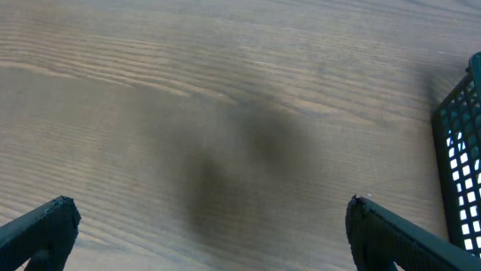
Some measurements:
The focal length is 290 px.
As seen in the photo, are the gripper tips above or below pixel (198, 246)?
above
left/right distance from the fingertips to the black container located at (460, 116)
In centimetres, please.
right 24.3 centimetres
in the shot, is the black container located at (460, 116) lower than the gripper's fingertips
no
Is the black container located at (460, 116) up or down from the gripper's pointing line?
down
